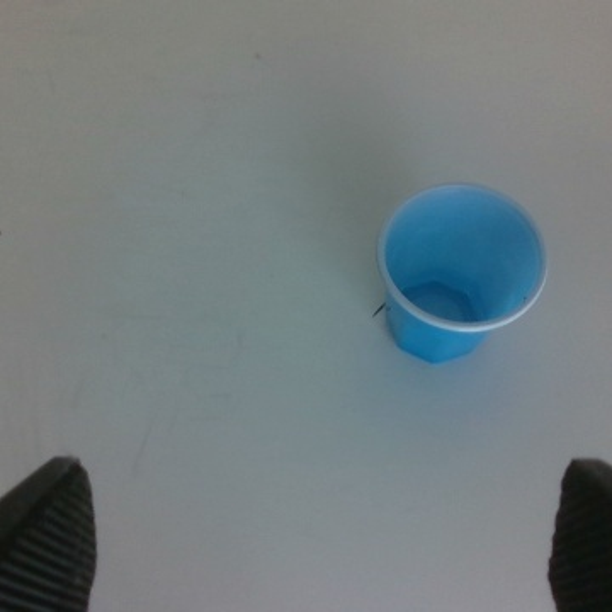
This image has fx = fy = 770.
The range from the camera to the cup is 38.1cm.
